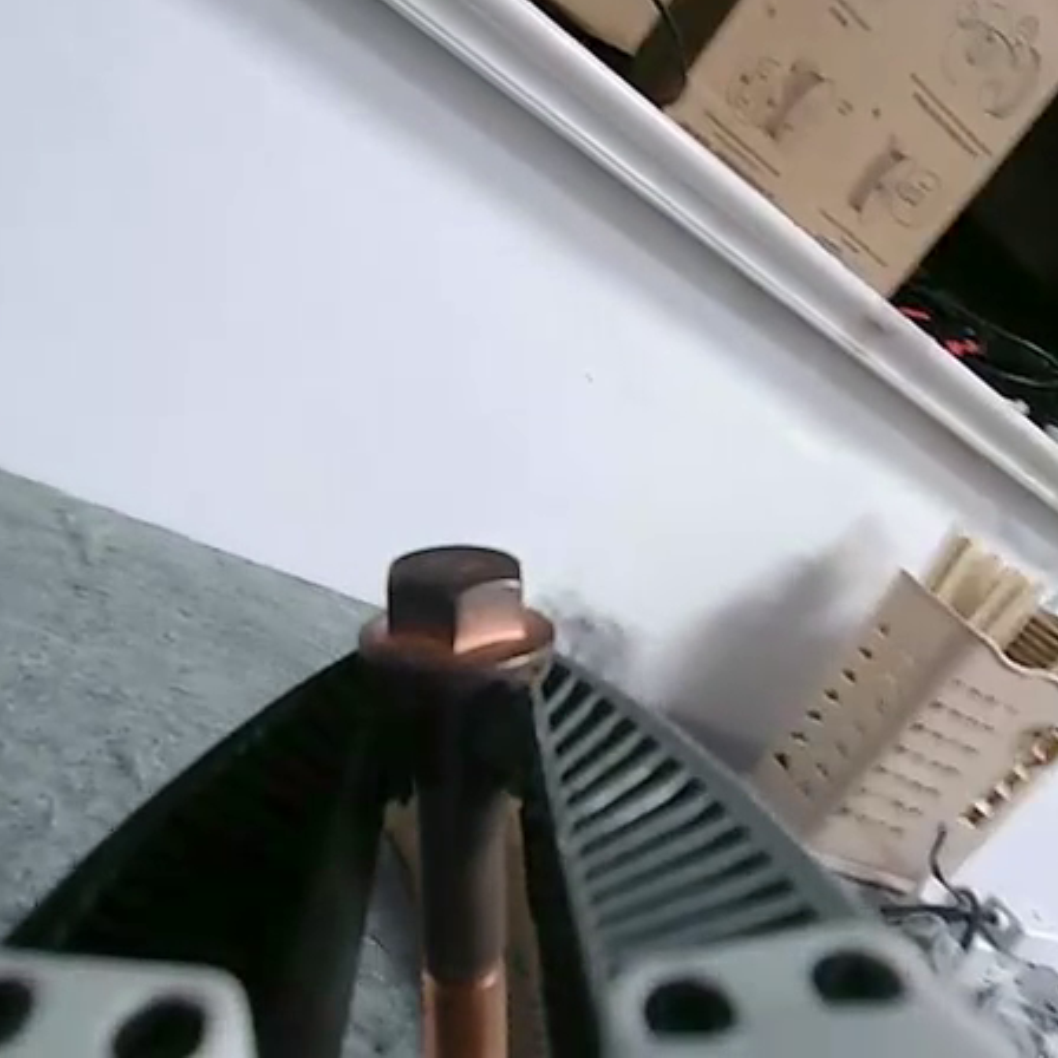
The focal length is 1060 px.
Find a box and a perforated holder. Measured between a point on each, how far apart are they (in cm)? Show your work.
Box: at (872, 76), depth ~ 54.2 cm
Perforated holder: at (934, 726), depth ~ 59.6 cm
Difference across the image ~ 34.5 cm
Depth difference = 59.6 - 54.2 = 5.4 cm
Total distance = sqrt(difference across the image**2 + depth difference**2) = sqrt(34.5**2 + 5.4**2) = 34.9 cm
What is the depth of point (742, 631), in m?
0.659
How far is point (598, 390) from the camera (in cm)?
53.4
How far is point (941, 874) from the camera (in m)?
0.638
